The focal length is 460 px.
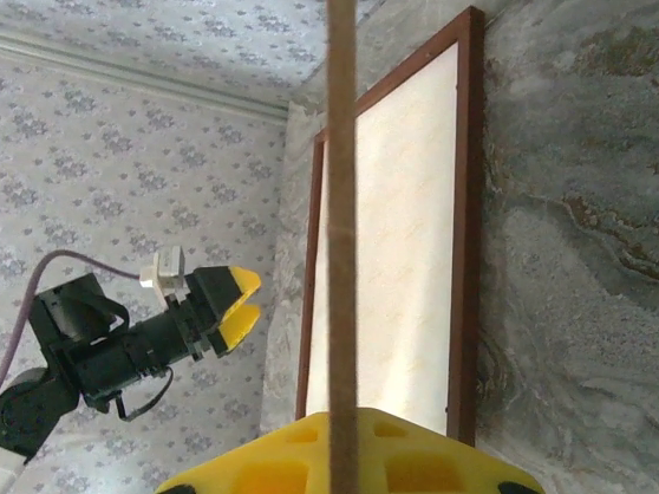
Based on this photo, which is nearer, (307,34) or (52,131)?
(307,34)

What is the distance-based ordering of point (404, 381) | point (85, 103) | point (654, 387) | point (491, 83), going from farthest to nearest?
point (85, 103), point (404, 381), point (491, 83), point (654, 387)

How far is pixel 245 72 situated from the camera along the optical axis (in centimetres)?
81.2

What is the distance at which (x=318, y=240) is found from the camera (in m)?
0.667

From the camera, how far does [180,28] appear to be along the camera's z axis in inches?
27.51

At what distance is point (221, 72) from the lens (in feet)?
2.691

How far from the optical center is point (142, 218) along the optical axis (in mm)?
824

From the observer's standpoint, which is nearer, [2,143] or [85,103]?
[2,143]

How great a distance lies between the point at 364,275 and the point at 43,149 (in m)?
0.601

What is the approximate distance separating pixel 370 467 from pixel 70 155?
0.866 metres

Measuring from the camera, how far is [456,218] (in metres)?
0.376

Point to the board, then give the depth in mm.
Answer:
(341, 210), 57 mm

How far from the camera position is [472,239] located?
1.179 feet

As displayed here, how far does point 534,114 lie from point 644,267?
0.136m

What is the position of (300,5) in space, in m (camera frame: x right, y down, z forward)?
(-0.038, -0.318, 0.612)

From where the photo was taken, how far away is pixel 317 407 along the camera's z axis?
23.62 inches

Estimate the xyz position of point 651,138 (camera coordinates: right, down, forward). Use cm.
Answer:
(17.4, -5.8, 24.4)

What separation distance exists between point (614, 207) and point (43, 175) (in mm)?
821
